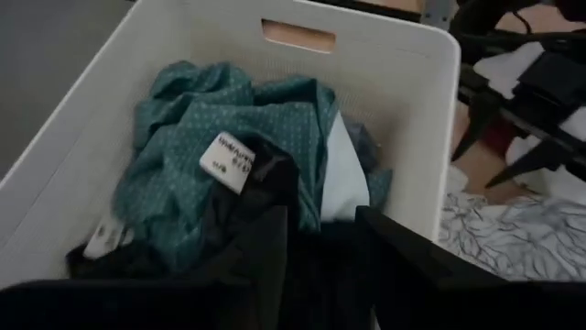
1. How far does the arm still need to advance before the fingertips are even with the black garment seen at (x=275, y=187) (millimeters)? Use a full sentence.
Moving straight along its axis, the tool tip reaches the level of the black garment seen at (x=275, y=187) after 133 millimeters.
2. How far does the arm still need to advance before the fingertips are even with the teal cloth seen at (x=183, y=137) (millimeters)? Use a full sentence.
Moving straight along its axis, the tool tip reaches the level of the teal cloth seen at (x=183, y=137) after 163 millimeters.
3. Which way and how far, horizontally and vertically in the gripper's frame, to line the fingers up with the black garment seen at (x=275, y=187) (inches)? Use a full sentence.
The in-plane displacement from the gripper axis to the black garment seen at (x=275, y=187) amounts to 1.1 inches left and 1.8 inches down.
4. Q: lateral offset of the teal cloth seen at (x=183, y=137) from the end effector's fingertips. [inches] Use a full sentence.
In the left-right direction, the teal cloth seen at (x=183, y=137) is displaced from the claw by 4.4 inches left.
